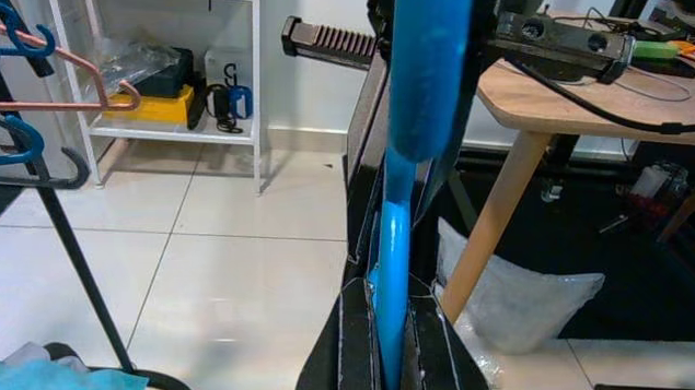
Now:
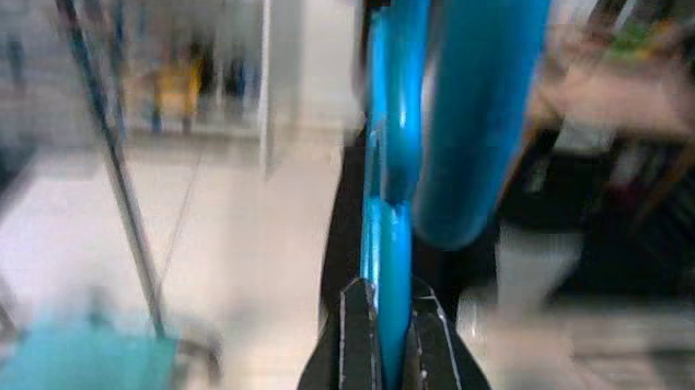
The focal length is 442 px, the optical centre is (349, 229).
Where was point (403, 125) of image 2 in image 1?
moved
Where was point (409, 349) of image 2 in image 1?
on the gripper
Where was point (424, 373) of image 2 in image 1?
on the gripper
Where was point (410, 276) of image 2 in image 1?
on the gripper
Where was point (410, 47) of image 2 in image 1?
moved
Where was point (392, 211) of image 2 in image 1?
moved
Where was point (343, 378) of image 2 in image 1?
on the gripper
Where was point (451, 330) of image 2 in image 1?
on the gripper
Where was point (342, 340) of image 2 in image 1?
on the gripper
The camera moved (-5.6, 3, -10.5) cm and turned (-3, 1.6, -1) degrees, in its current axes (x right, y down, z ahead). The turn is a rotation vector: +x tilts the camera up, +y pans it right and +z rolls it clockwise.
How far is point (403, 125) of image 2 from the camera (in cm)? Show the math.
In image 1: it moved, so can't triangulate
Estimated depth ≈ 8.3 cm
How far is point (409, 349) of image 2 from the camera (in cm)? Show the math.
In image 1: it moves with the camera, so can't triangulate
Estimated depth ≈ 7.8 cm
